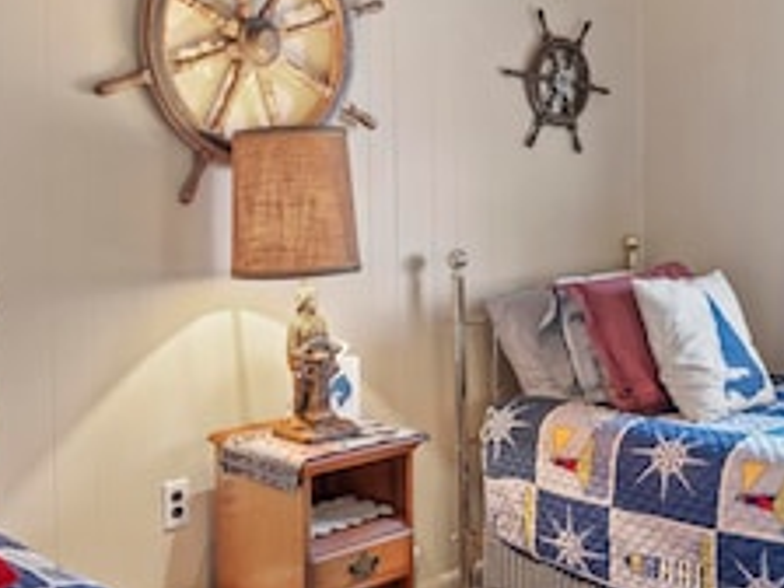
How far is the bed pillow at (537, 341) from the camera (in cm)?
362.4
